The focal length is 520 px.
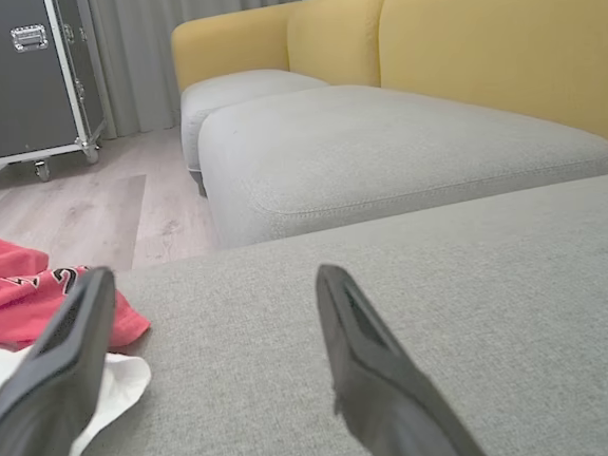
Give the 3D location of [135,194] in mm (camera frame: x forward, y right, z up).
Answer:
(2087, -703, 142)

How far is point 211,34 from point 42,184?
1.204 meters

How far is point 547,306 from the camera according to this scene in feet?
1.066

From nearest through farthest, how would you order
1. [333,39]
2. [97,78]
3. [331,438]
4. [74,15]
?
[331,438] < [333,39] < [74,15] < [97,78]

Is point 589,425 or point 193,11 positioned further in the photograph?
point 193,11

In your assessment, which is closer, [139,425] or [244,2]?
[139,425]

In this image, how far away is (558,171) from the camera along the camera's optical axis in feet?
2.478

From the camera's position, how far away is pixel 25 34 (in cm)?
225.6

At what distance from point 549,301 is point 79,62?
2909 millimetres

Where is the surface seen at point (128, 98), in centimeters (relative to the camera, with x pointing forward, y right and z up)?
(353.8, -124.3, 92.6)

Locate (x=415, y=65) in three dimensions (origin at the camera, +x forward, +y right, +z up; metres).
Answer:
(1.519, 0.302, 0.452)

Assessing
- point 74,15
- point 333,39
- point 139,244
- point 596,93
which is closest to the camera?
point 596,93

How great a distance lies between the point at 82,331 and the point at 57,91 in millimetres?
2665

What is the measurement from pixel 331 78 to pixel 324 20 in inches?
9.35

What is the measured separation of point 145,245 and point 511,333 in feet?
4.465

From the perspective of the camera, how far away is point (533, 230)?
429mm

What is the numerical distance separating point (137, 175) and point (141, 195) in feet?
1.184

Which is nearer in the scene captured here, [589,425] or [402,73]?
[589,425]

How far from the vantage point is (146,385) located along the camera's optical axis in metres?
0.267

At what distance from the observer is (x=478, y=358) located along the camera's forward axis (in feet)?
0.942

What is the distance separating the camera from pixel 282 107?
1295 millimetres

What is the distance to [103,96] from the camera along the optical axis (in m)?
3.482

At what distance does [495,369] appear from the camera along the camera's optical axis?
277 mm
